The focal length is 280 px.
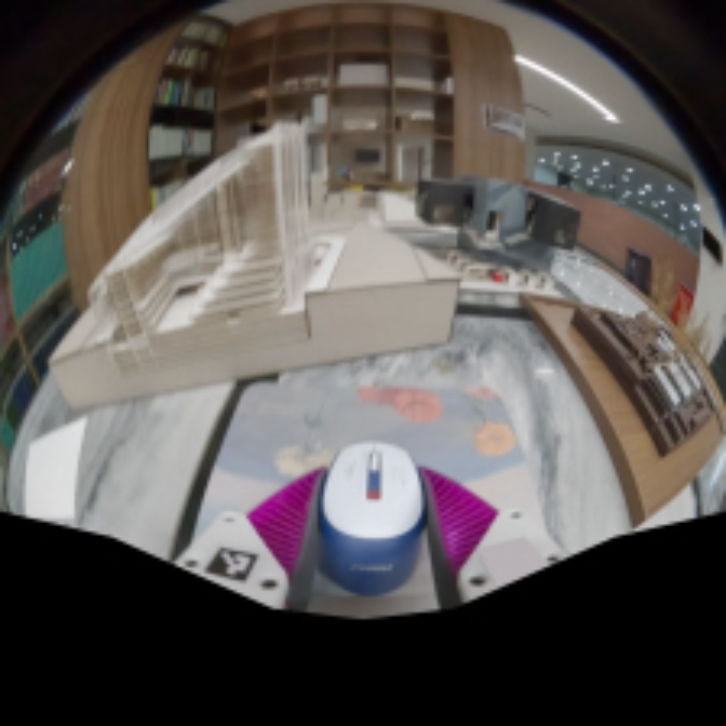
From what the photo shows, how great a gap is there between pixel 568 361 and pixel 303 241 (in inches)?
13.90

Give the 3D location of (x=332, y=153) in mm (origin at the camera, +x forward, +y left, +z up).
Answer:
(2185, 303, 2018)

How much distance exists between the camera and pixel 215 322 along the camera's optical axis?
24.2 centimetres

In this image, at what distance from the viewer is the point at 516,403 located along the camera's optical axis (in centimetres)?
25.9

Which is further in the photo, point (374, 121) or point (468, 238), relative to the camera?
point (374, 121)

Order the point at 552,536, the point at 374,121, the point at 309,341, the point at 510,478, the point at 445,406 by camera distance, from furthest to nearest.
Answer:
1. the point at 374,121
2. the point at 309,341
3. the point at 445,406
4. the point at 510,478
5. the point at 552,536

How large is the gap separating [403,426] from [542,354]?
23.5 cm

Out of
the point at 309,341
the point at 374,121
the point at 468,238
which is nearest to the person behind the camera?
the point at 309,341

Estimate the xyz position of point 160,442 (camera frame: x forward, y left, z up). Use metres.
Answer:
(0.211, 0.194, -0.077)

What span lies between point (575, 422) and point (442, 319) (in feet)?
0.635

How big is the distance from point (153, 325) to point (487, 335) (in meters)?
0.402

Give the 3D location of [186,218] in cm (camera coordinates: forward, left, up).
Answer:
(25.1, 20.7, 16.8)

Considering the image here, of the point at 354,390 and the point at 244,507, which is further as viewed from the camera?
the point at 354,390

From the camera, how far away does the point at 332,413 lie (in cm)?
25.3

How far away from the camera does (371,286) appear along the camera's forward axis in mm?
269

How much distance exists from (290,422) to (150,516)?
158 mm

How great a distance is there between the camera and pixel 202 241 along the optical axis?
0.288 meters

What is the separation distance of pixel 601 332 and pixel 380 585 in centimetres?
42.4

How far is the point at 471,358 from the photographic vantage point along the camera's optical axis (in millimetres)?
319

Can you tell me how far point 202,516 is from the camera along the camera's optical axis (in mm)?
162

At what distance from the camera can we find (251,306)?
0.246 meters

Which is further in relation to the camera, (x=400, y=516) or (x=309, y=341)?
(x=309, y=341)

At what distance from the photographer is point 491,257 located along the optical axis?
491 millimetres
